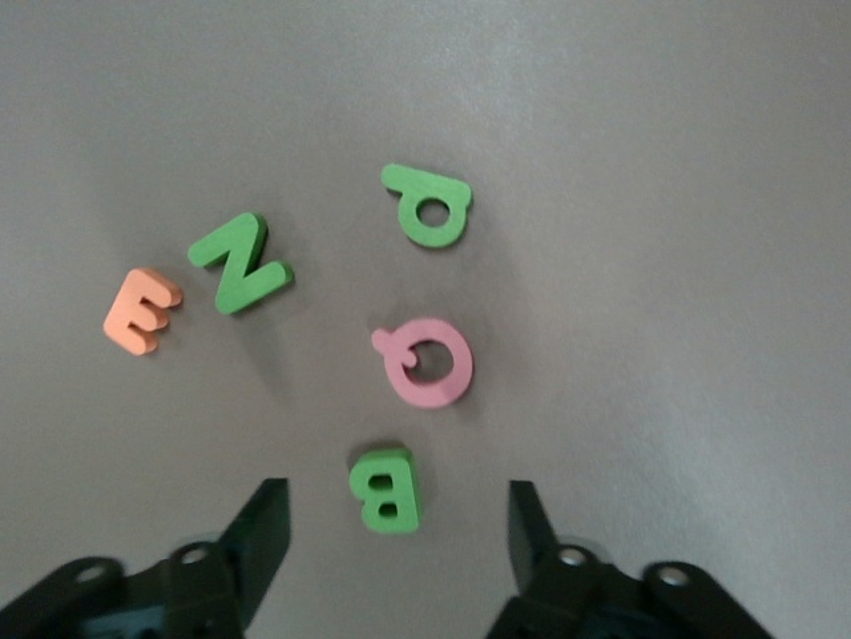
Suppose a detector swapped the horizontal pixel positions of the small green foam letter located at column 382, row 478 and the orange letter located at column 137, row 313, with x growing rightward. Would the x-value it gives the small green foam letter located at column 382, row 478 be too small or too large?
too small
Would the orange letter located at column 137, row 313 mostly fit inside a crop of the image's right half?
no
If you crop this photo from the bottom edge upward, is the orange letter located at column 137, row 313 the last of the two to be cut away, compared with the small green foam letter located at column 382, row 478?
yes
